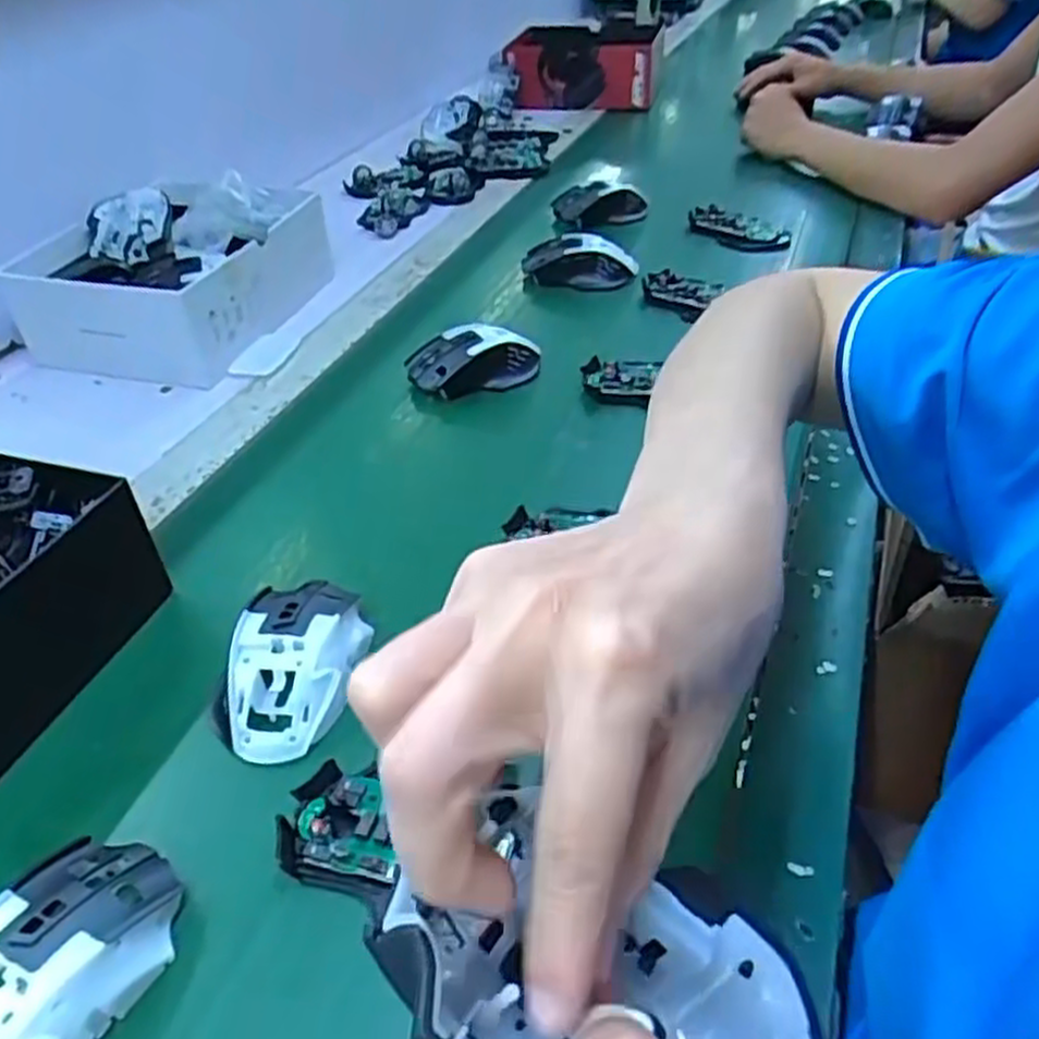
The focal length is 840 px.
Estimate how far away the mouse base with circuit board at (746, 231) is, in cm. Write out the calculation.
Edge pixels: (687, 216), (789, 247)
Physical size ≈ 11.6 cm
Size in the image = √((789 − 687)² + (247 − 216)²) = 107 px
Distance = focal length × physical size / size in the image = 840 × 11.6 / 107 = 91.1 cm
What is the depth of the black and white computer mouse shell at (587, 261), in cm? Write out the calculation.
Edge pixels: (521, 265), (638, 265)
Physical size ≈ 11.8 cm
Size in the image = 638 − 521 = 117 px
Distance = focal length × physical size / size in the image = 840 × 11.8 / 117 = 84.7 cm
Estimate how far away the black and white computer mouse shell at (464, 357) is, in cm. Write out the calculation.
Edge pixels: (406, 370), (539, 348)
Physical size ≈ 11.2 cm
Size in the image = √((539 − 406)² + (370 − 348)²) = 135 px
Distance = focal length × physical size / size in the image = 840 × 11.2 / 135 = 69.7 cm
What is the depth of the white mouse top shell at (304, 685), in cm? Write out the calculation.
Edge pixels: (326, 582), (248, 763)
Physical size ≈ 10.7 cm
Size in the image = √((326 − 248)² + (763 − 582)²) = 197 px
Distance = focal length × physical size / size in the image = 840 × 10.7 / 197 = 45.6 cm
